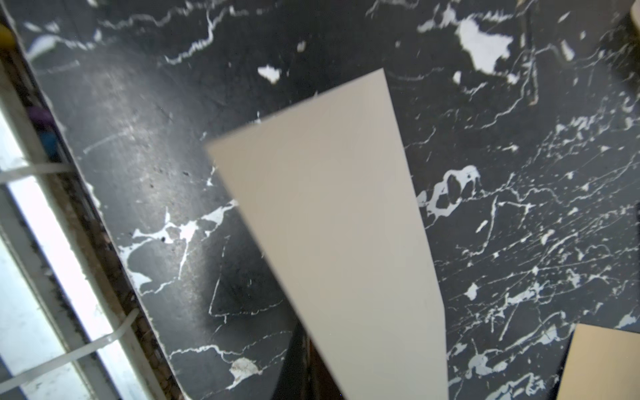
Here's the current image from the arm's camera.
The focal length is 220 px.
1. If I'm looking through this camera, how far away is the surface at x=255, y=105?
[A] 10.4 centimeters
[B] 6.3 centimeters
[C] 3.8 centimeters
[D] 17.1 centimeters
A
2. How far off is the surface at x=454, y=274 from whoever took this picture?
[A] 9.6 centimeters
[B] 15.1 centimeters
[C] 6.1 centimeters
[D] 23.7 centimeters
B
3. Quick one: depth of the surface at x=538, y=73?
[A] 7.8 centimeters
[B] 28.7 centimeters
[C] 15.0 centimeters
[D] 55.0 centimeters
C
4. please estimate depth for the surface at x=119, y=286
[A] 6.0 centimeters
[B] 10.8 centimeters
B
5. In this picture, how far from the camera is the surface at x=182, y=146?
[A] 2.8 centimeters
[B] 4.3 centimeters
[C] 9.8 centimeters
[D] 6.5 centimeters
C
